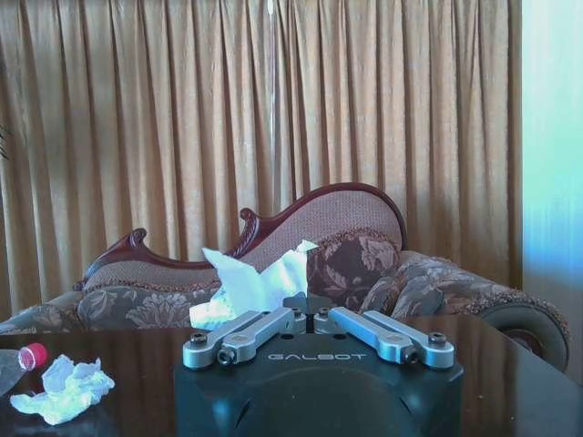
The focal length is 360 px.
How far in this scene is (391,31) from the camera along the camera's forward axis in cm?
232.6

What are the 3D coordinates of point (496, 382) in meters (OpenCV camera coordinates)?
(0.258, 0.200, 0.435)

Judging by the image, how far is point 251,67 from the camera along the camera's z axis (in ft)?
7.49

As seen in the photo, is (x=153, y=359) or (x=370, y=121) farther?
(x=370, y=121)

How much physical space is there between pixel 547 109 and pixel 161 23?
2.28 meters

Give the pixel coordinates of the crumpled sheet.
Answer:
[250, 281]

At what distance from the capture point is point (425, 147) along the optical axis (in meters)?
2.38

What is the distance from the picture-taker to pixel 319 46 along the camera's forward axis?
2.32 metres

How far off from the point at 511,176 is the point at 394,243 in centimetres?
131.2

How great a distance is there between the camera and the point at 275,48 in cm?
228.4

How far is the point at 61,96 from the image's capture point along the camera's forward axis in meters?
2.27

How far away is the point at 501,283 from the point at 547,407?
231.9cm

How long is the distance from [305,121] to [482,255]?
151.2 centimetres

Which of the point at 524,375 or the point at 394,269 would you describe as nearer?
the point at 524,375

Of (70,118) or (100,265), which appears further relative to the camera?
(70,118)

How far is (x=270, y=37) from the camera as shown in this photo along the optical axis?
227.6 centimetres

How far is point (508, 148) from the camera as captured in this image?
2356mm

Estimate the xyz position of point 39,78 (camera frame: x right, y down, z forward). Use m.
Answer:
(-1.586, -0.910, 2.255)
